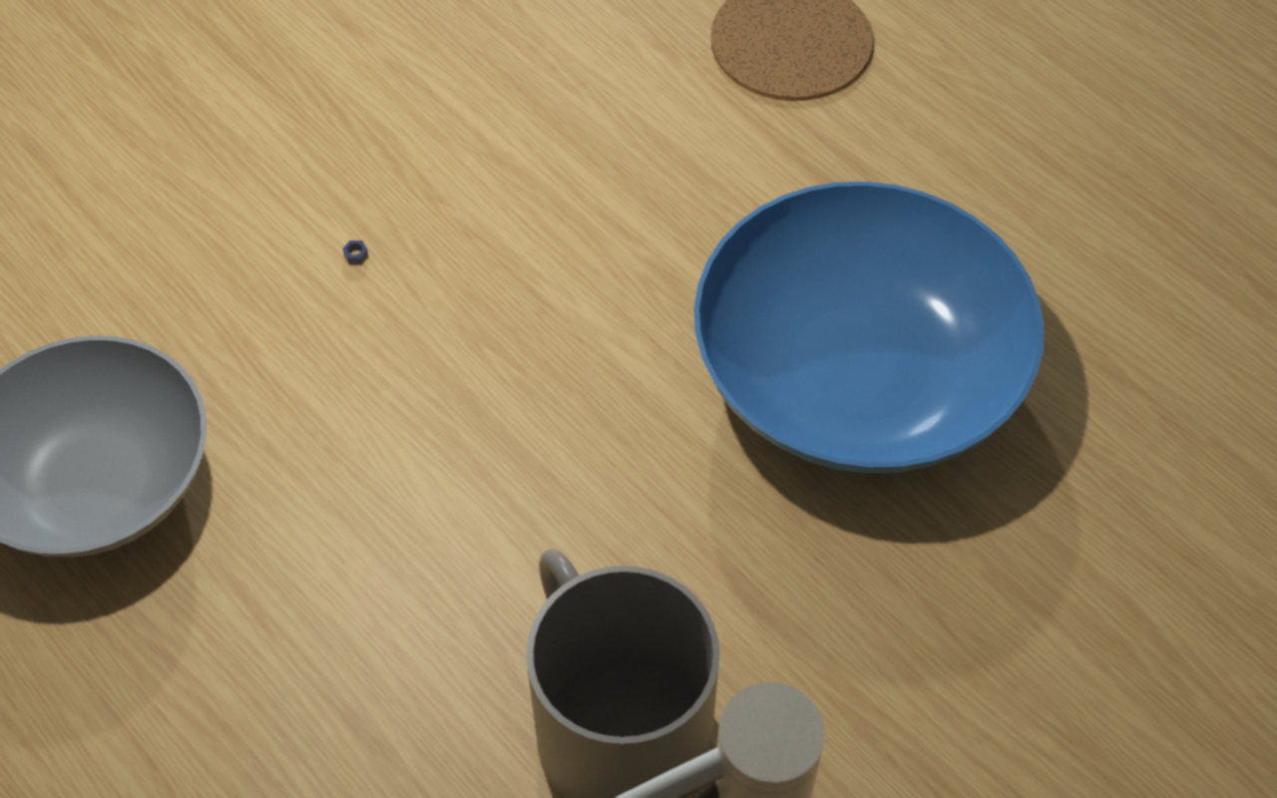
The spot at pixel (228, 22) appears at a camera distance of 115.5 cm.
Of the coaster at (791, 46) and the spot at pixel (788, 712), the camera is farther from the coaster at (791, 46).
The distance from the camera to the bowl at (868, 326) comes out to 102.0 cm.
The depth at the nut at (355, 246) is 105.2 cm.
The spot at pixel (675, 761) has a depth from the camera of 82.0 cm.
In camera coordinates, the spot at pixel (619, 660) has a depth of 90.8 cm.
